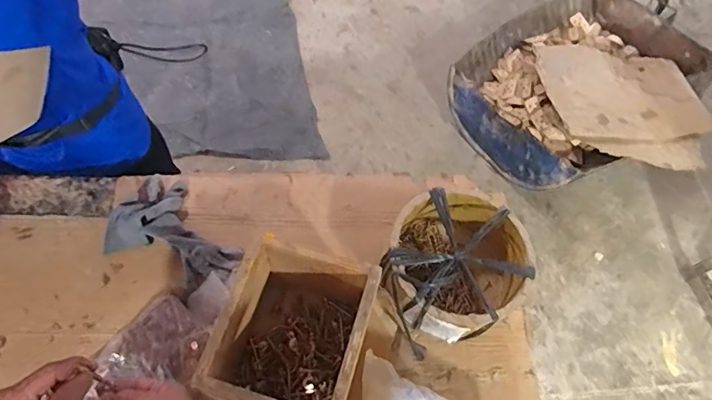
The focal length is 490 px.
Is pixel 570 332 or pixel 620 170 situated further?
pixel 620 170

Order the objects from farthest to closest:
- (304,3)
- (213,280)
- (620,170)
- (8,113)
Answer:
1. (304,3)
2. (620,170)
3. (213,280)
4. (8,113)

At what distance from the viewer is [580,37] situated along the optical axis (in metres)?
1.943

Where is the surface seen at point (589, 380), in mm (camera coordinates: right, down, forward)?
(718, 556, 1507)

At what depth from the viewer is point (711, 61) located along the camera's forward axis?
176.4 cm

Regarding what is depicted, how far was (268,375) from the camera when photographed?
70.9cm

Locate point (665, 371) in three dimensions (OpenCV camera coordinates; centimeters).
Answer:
(96.6, 53.6, 153.2)

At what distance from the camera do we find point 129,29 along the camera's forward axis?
1.870m

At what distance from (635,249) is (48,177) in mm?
1767

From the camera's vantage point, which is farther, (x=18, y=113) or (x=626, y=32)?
(x=626, y=32)

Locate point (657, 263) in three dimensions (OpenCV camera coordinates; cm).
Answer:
(103.2, 21.8, 168.3)

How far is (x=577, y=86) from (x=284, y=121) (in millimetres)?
1056

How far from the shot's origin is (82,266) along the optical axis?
774 mm

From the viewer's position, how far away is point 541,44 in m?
1.891

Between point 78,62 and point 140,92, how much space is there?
126.2cm

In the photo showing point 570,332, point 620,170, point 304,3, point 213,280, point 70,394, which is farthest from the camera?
point 304,3

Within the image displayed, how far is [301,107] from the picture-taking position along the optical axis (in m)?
1.811

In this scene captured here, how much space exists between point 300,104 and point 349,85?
0.228 metres

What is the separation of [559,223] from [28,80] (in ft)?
5.180

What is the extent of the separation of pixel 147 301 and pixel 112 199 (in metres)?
0.192

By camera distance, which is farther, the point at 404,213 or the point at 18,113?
the point at 404,213

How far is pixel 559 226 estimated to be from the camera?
1701 mm

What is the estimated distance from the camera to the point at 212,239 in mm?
834
